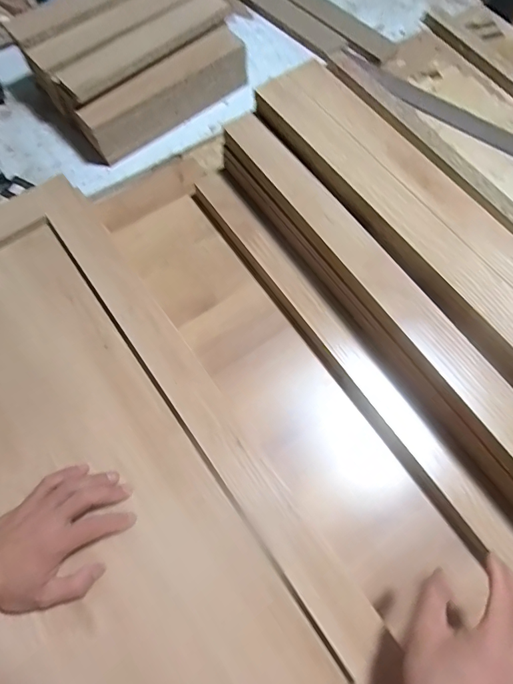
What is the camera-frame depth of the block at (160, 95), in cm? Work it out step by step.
Opposite edges: (88, 141), (245, 49)
Real size across the view ≈ 30.5 cm
Size in pixels = √((245 - 88)² + (141 - 49)²) = 182 px
Focal length ≈ 430 px
Distance = focal length · real size / size in pixels = 430 · 30.5 / 182 = 72.1 cm
